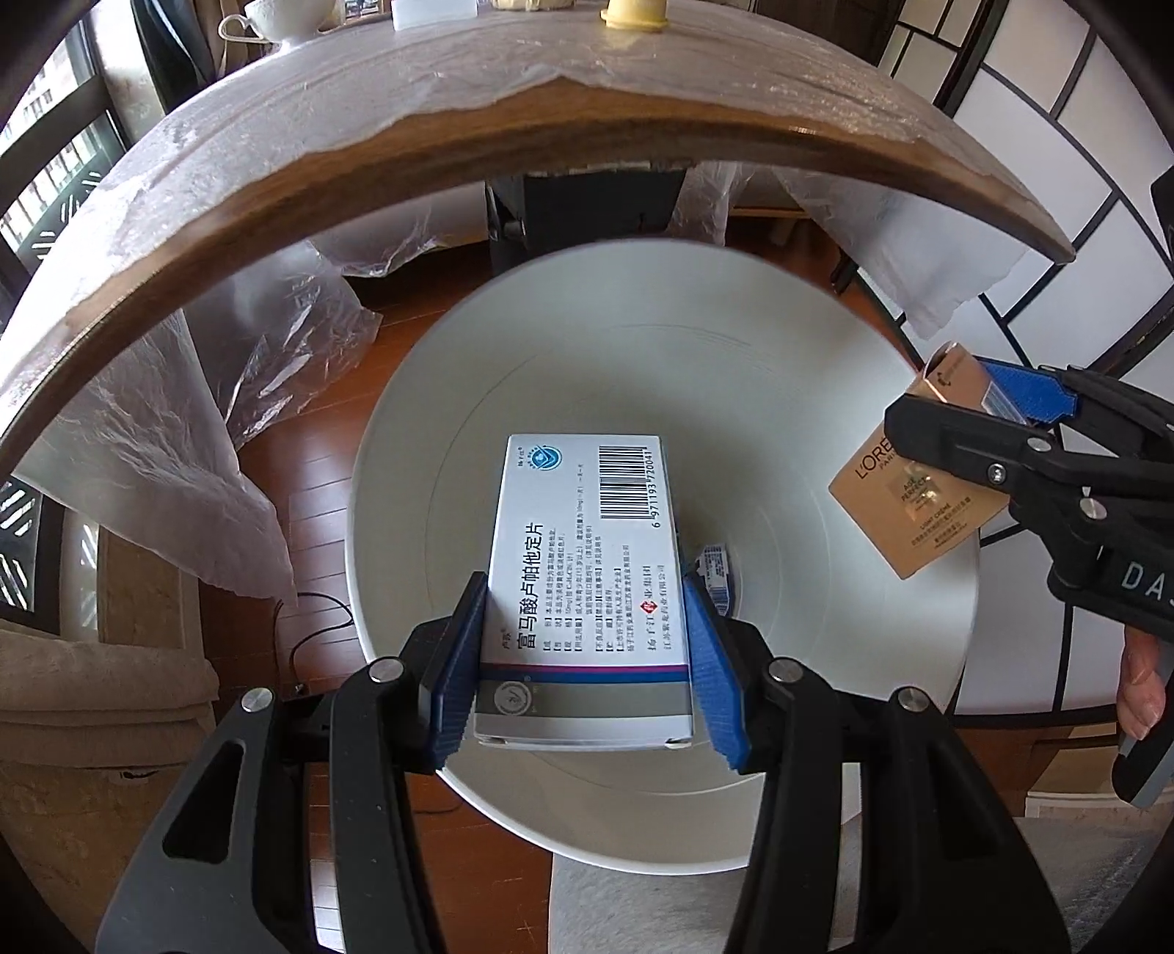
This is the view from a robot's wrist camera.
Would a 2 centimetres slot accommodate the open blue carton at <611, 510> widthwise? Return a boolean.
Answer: Not in the image.
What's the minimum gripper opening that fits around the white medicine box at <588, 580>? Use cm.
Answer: ~4.6 centimetres.
